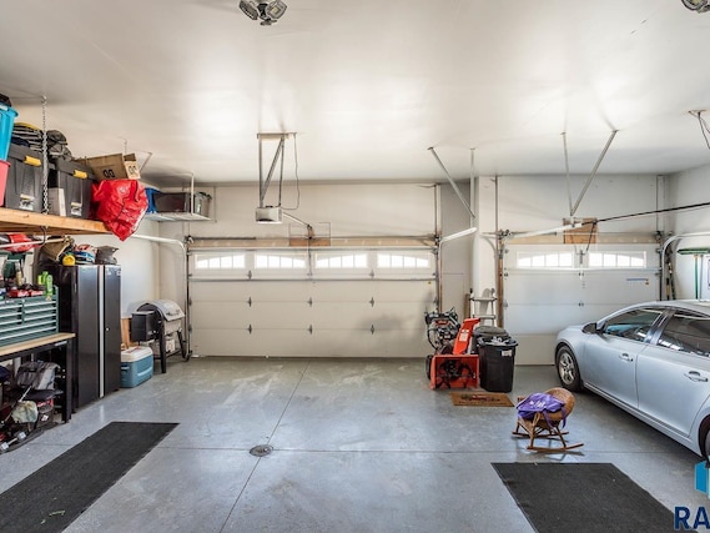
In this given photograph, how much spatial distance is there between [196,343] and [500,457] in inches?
216

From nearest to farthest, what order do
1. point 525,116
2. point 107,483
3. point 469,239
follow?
point 107,483
point 525,116
point 469,239

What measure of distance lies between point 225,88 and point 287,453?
3138mm

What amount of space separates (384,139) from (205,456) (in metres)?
3.70

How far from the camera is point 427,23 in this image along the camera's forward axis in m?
2.08

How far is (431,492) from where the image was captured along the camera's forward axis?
262 cm

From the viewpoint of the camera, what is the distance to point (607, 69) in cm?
258

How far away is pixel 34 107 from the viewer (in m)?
3.11

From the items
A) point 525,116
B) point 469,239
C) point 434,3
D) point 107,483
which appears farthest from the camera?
point 469,239

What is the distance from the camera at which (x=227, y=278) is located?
21.7ft

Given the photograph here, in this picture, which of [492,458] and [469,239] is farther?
[469,239]

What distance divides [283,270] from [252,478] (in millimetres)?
4144

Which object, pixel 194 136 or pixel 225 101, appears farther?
pixel 194 136

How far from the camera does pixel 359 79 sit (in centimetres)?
270

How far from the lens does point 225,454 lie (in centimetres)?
313

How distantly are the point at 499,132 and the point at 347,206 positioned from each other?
311 cm

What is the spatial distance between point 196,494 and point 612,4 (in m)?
4.06

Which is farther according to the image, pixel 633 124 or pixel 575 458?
pixel 633 124

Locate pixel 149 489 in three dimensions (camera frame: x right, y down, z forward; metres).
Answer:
(-1.55, 1.68, 2.65)

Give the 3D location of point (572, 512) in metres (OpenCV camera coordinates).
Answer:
(1.47, 1.66, 2.42)

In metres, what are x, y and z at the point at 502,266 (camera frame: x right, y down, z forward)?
(2.46, 0.00, 5.96)

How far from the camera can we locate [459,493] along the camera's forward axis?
8.55 feet

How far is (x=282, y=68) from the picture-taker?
2.53 metres
